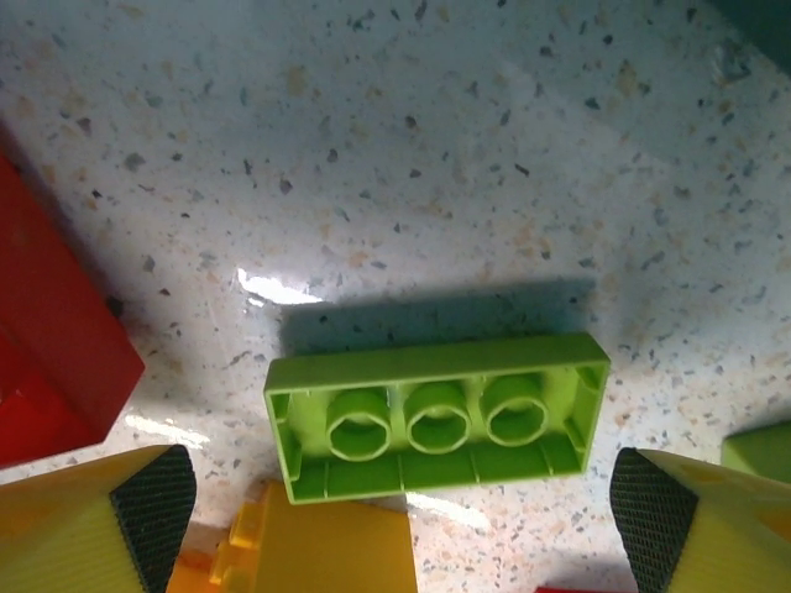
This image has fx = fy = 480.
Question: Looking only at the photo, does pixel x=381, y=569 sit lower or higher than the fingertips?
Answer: Lower.

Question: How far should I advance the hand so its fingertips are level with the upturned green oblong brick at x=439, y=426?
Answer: 10mm.

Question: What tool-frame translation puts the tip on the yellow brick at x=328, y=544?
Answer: 17mm left, 26mm down and 3mm forward.

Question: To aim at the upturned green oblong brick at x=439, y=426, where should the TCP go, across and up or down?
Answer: 8mm right and 3mm up.

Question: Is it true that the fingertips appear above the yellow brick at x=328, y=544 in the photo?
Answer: Yes.

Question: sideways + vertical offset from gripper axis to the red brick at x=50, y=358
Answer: 52mm left and 33mm up.

